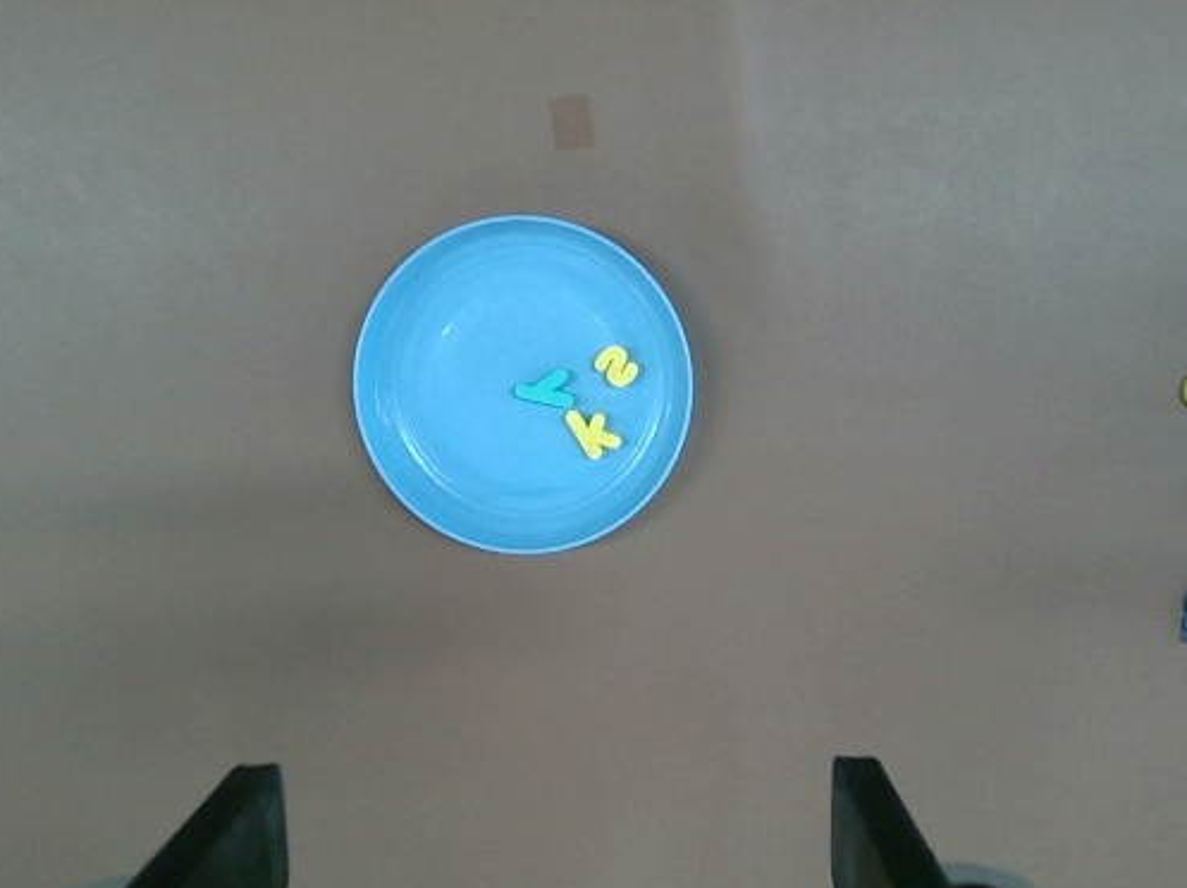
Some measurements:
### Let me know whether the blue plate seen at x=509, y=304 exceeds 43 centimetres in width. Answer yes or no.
No.

